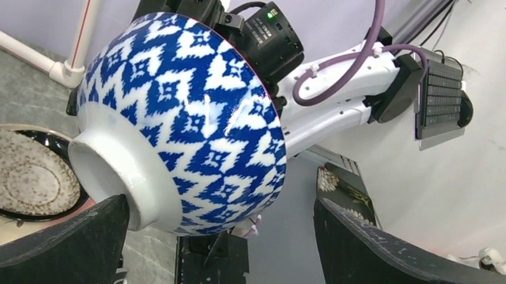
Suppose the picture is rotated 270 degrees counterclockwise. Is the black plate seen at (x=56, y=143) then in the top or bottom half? Top
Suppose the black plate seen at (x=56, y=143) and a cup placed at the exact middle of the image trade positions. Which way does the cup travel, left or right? Left
